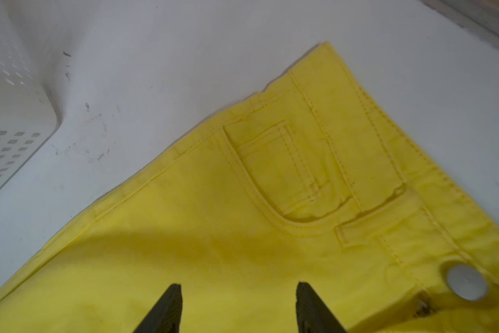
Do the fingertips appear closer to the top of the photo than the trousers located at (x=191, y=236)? No.
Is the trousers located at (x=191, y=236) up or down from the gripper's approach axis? It's down in the gripper's frame.
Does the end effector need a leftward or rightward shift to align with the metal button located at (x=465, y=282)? Pretty sure it's right.
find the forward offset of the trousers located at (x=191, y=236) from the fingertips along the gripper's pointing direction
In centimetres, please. About 7.5 centimetres along the axis.
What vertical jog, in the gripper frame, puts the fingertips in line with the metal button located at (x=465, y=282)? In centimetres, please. Shift 2.5 centimetres down.
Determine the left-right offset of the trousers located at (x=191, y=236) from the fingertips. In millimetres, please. Maybe 37 millimetres to the left.
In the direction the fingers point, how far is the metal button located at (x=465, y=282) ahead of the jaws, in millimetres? Still 28 millimetres.
